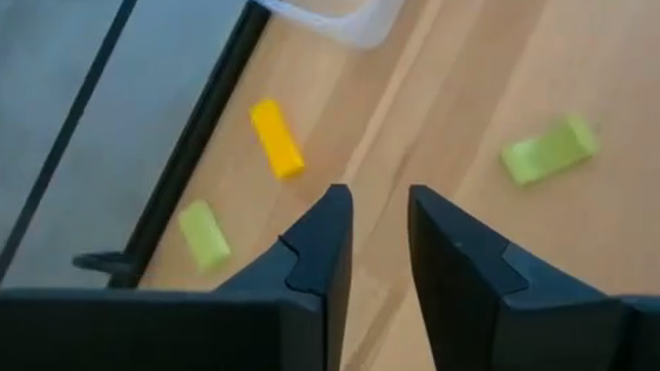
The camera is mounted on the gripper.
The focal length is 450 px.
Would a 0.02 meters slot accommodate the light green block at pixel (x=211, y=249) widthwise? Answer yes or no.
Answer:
No.
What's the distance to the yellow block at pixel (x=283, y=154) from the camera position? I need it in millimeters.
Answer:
399 millimeters.
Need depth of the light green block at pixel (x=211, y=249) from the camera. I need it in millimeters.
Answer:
408 millimeters.
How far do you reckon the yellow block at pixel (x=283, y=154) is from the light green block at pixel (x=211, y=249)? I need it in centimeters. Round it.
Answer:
11 centimeters.
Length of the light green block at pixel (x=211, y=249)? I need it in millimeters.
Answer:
62 millimeters.
